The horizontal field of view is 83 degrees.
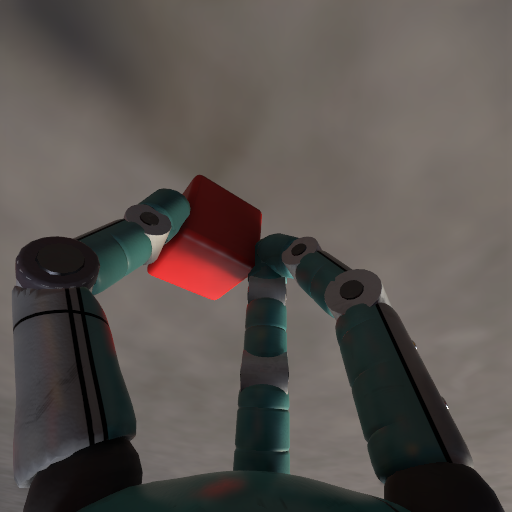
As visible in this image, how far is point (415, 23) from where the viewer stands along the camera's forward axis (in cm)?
12.9

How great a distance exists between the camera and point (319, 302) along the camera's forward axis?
83mm

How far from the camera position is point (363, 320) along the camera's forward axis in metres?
0.065

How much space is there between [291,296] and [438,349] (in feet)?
0.530

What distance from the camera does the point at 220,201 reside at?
11.7 centimetres

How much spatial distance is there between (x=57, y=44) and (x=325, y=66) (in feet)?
0.436

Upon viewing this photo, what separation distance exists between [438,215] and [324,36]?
5.05 inches

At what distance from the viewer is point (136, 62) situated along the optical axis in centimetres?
14.5

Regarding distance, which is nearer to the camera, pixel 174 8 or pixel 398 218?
pixel 174 8

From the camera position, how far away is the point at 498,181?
0.566ft

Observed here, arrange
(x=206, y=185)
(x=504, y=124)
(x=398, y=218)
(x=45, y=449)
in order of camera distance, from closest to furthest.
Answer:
1. (x=45, y=449)
2. (x=206, y=185)
3. (x=504, y=124)
4. (x=398, y=218)

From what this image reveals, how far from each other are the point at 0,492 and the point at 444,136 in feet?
4.326

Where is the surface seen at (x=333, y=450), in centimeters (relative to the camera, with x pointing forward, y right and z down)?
(46.6, 12.6, 31.5)

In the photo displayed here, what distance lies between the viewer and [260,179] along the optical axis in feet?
0.593

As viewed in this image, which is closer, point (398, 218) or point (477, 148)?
point (477, 148)

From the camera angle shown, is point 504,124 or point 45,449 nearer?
point 45,449

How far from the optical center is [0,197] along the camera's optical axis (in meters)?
0.201

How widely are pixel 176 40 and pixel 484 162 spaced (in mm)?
179

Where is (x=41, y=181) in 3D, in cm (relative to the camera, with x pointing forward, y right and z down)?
(19.1, -14.2, -4.9)

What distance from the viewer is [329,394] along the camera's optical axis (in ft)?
1.148

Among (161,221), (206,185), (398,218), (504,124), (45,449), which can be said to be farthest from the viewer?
(398,218)

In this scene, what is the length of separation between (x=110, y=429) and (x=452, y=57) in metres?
0.191

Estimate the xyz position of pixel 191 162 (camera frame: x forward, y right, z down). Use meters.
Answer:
(0.176, -0.040, -0.057)
